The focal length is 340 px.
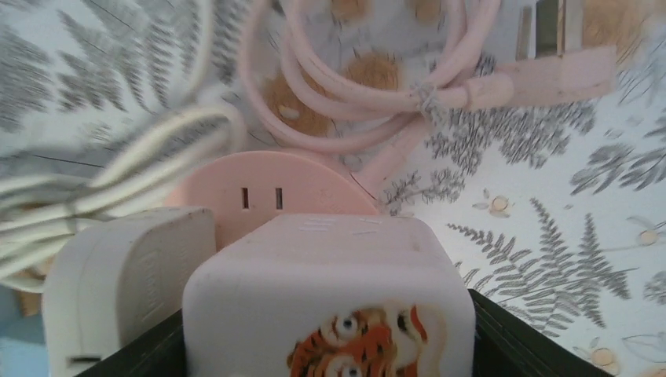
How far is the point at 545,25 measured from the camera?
0.516 feet

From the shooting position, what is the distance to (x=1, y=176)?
20.1cm

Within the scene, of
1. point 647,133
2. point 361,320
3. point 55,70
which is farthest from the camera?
point 55,70

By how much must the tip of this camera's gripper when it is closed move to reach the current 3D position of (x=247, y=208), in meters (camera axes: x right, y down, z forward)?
(-0.038, -0.027, 0.043)

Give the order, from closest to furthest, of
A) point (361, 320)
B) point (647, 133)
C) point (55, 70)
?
point (361, 320) < point (647, 133) < point (55, 70)

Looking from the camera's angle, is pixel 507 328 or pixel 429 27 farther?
pixel 429 27

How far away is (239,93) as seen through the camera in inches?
7.02

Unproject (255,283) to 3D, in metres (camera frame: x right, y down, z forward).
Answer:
(-0.015, 0.017, 0.063)

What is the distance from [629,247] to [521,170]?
0.221ft

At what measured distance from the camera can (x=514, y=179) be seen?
0.556 ft

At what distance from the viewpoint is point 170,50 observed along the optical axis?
0.179 meters

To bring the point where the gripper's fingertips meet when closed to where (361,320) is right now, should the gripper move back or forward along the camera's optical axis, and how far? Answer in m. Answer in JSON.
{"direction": "back", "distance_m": 0.034}

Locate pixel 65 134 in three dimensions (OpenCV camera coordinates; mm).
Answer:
(-155, -33, 193)

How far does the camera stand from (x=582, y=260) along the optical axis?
0.172m

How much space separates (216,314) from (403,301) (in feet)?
0.114

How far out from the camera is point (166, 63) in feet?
0.591

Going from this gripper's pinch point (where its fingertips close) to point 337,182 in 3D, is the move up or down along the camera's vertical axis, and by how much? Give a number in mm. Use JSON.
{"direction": "up", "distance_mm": 38}

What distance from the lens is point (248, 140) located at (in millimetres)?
181

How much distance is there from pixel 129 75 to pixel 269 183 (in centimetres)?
11.5

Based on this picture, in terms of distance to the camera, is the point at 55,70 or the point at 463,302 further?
the point at 55,70

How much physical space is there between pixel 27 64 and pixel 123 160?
0.248 ft

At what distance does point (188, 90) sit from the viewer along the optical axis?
0.181 meters

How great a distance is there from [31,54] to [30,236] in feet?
0.347

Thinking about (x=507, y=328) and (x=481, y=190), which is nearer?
(x=507, y=328)

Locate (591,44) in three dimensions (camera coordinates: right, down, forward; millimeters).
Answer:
(120, -69, 156)

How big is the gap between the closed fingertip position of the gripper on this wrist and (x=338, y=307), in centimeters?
3.6
